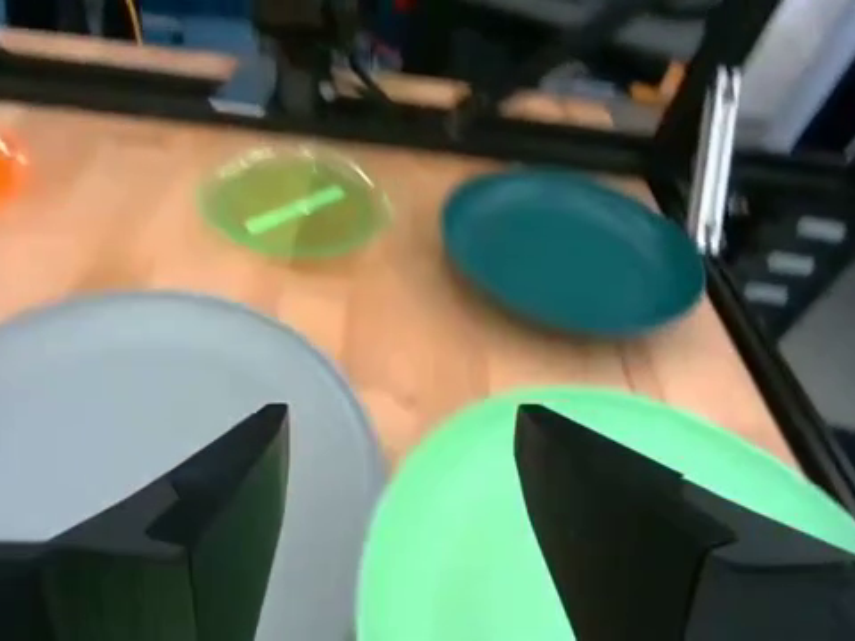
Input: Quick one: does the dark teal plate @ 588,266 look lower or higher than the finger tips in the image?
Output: The dark teal plate @ 588,266 is higher in the image.
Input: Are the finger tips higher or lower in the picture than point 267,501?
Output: The finger tips are higher in the picture.
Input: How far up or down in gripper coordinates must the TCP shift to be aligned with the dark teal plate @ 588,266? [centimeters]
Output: The up/down offset of the dark teal plate @ 588,266 from the tool axis, in the tool frame, is 5.3 cm down.
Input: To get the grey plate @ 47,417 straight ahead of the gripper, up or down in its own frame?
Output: In the gripper's own frame, pointing straight at the grey plate @ 47,417 requires the gripper to move down.
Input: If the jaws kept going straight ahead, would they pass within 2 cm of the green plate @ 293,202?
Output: No.
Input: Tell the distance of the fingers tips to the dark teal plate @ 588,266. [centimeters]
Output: Around 38.7 cm to the dark teal plate @ 588,266.
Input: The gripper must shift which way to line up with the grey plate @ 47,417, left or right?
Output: I'd say left.
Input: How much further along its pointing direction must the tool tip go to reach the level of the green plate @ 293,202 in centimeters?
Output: 39.0 cm more.
